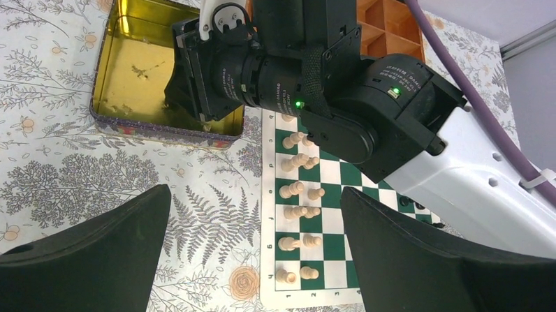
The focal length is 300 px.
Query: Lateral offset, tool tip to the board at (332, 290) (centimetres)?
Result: Maybe 10.0 centimetres right.
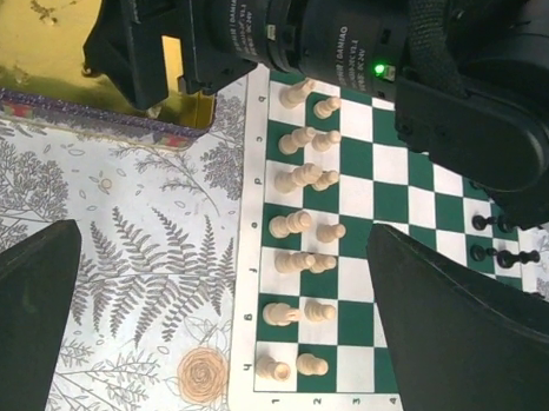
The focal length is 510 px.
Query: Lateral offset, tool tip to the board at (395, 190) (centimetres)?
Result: Maybe 15.5 centimetres right.
